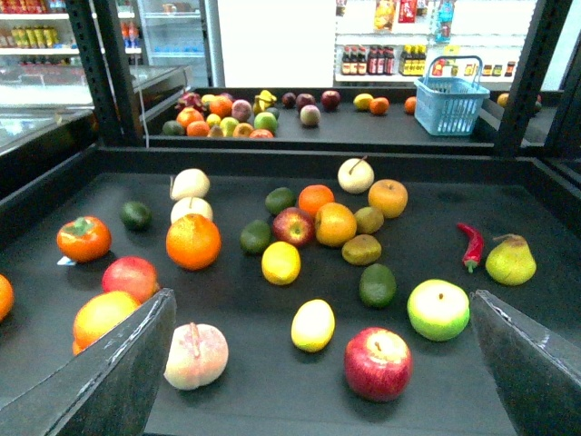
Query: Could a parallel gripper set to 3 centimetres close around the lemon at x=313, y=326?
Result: no
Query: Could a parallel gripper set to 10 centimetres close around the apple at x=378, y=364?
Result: yes
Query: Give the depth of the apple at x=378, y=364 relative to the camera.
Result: 419 millimetres
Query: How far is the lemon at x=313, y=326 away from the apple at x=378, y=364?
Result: 113 millimetres
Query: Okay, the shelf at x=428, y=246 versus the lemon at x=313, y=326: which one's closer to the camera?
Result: the lemon
